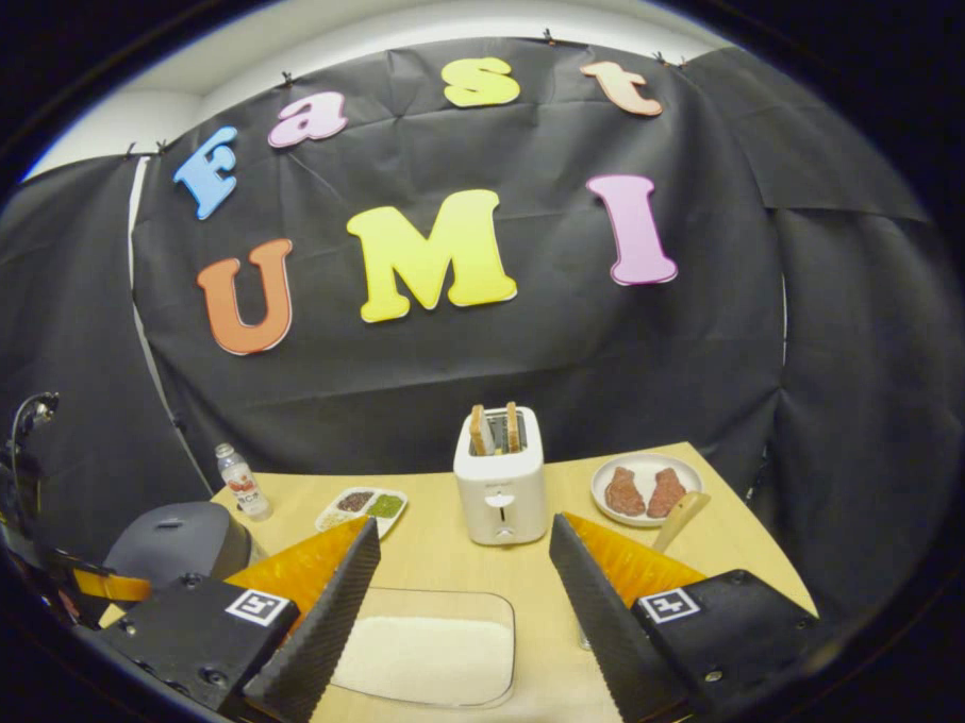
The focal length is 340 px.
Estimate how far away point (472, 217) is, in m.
0.675
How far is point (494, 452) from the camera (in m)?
0.508
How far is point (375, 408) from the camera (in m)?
0.799
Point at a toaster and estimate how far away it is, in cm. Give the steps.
Location: (499, 480)
Endpoints: (456, 480), (543, 473)
Apparent size = sqrt((543 - 456)^2 + (480 - 473)^2) = 87 px
Physical size ≈ 11.8 cm
Depth = focal length * physical size / apparent size = 340 * 11.8 / 87 = 46.1 cm
